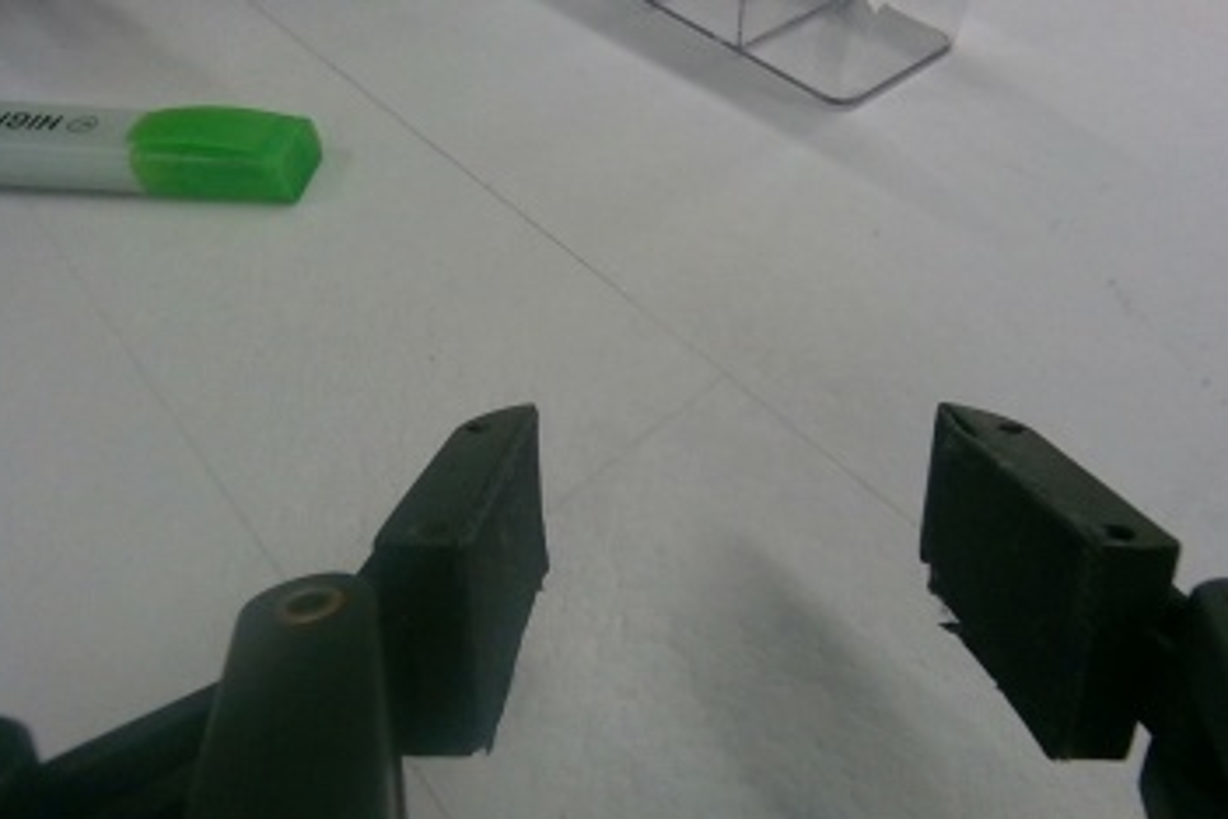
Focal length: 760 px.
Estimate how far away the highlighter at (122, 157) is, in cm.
19.9
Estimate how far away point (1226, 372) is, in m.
0.168
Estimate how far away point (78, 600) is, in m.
0.137
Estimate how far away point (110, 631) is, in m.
0.134
